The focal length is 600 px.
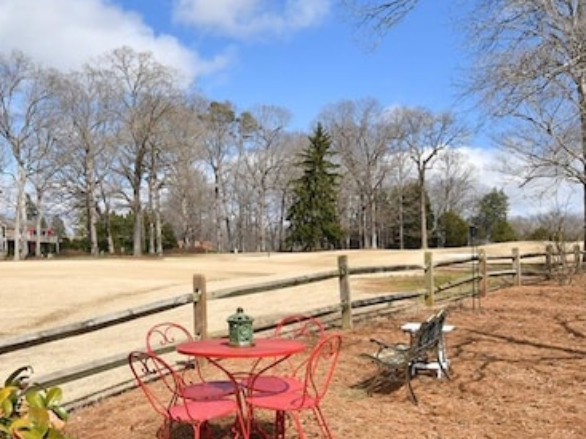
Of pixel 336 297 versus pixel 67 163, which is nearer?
pixel 336 297

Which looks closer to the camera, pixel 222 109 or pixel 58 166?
pixel 58 166

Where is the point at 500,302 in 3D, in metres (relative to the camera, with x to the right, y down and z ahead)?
(3.75, 1.53, 11.53)

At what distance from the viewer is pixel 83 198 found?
46.7 metres

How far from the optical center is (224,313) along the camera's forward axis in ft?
41.4

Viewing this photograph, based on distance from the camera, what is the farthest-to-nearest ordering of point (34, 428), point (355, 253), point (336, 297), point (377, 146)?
point (377, 146) → point (355, 253) → point (336, 297) → point (34, 428)

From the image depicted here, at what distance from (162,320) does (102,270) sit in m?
14.4

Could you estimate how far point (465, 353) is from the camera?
24.2ft

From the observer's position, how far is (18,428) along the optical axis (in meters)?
1.35

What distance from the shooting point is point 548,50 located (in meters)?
9.33

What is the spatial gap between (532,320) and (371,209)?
49609mm

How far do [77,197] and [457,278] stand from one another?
35.8 meters

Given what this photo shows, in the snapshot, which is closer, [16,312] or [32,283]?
[16,312]

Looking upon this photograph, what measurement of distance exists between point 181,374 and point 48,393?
4.96 m

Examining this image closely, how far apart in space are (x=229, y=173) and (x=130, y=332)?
4560cm

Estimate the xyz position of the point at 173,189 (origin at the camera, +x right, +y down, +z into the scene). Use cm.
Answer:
(-1061, -268, 5266)

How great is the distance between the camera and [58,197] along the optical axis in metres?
47.1

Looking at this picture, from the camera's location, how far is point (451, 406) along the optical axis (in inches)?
221

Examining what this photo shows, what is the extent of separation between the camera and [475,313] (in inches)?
405

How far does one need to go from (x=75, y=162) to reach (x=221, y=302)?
3432 centimetres

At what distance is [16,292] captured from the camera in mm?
16543

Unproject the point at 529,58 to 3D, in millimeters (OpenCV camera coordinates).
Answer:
(3203, -2201, 8896)

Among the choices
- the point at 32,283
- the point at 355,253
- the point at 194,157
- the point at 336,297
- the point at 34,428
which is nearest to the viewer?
the point at 34,428
